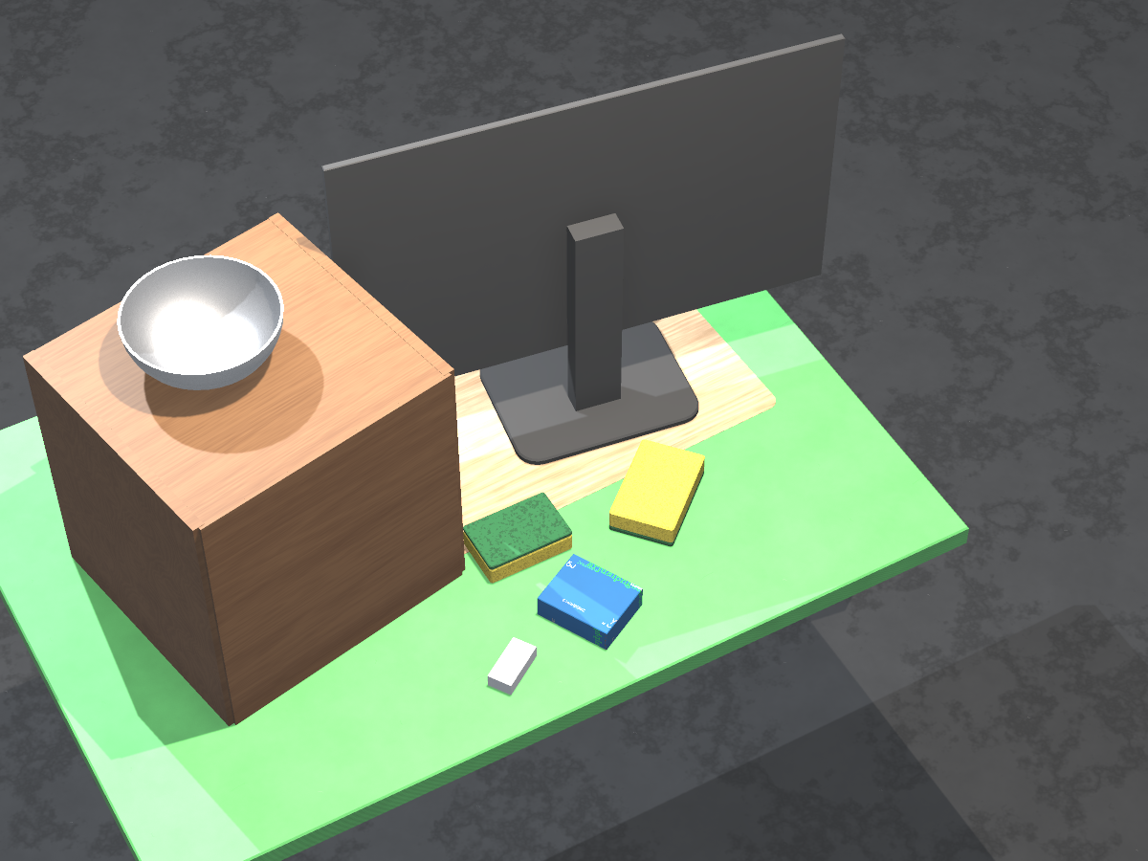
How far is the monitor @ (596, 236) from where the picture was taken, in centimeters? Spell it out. Two hundred sixty-six centimetres
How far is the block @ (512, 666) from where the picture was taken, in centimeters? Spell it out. Two hundred sixty-one centimetres
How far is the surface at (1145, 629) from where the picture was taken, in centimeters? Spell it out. Three hundred seventy-eight centimetres
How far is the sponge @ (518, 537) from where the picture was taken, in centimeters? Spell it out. Two hundred seventy-one centimetres
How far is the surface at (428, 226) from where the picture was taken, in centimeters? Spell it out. Two hundred fifty-nine centimetres
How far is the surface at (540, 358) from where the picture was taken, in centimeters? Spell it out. Two hundred ninety-one centimetres
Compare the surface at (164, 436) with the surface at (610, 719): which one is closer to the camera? The surface at (164, 436)
